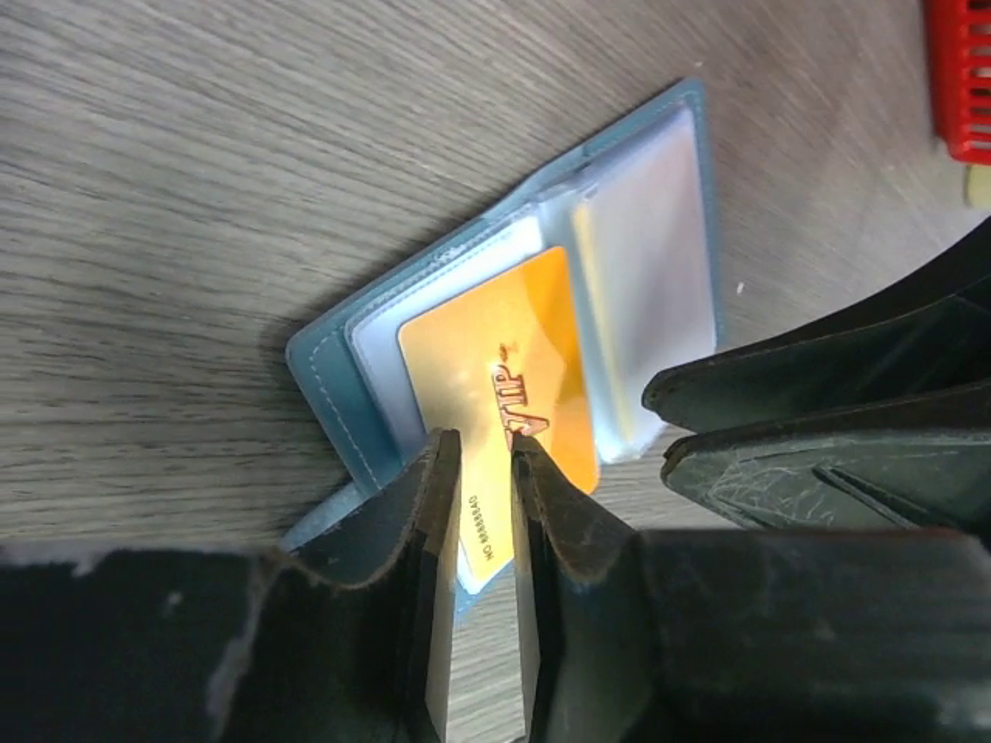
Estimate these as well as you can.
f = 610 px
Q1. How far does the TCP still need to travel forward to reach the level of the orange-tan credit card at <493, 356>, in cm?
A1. roughly 2.2cm

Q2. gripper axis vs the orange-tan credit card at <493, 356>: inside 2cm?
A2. yes

